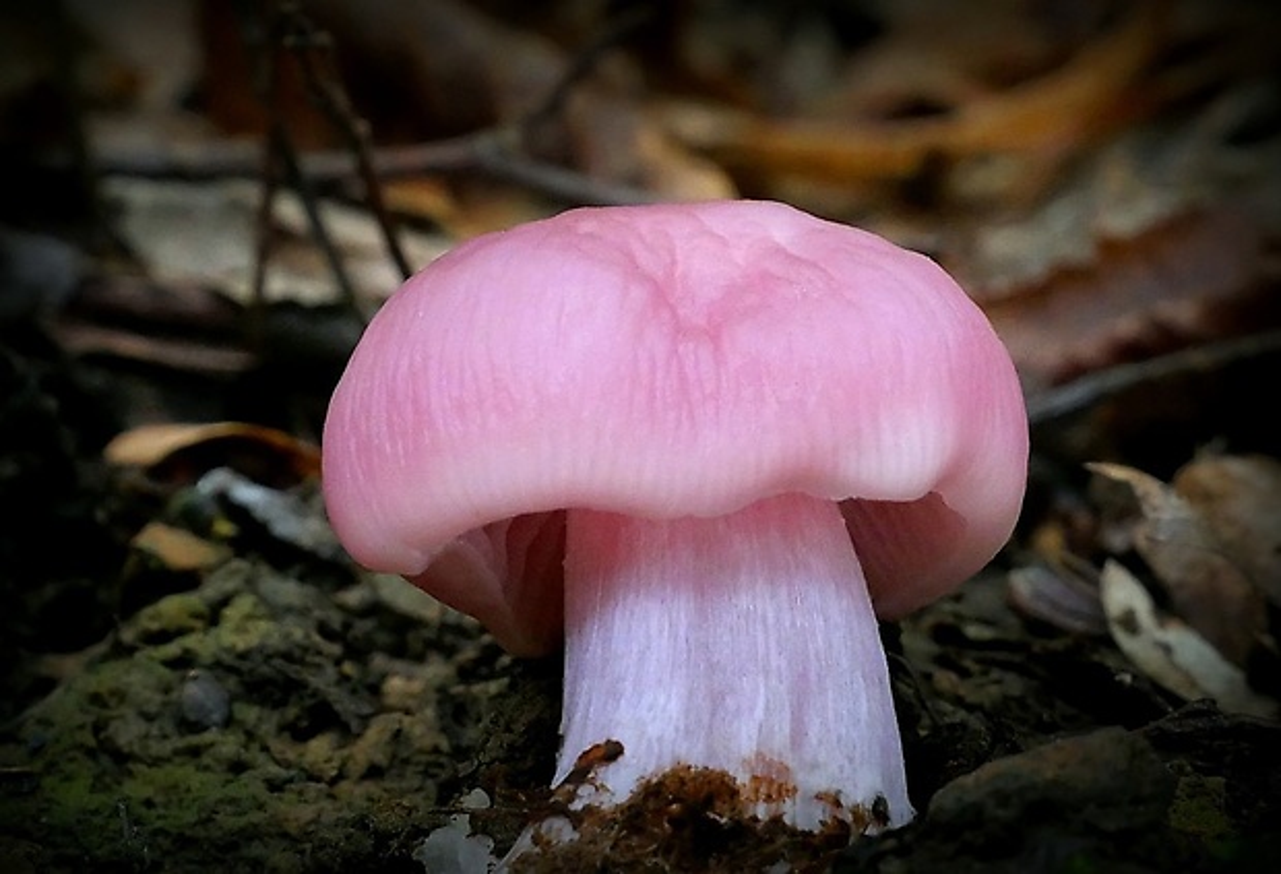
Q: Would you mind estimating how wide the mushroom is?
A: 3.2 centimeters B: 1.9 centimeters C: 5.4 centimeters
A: C
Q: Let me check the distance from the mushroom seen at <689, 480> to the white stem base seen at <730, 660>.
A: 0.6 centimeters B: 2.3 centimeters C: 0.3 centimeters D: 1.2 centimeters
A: B
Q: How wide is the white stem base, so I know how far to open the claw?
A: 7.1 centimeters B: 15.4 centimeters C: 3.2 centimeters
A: C
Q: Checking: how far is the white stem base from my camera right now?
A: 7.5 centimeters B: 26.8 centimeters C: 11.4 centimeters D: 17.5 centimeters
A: D
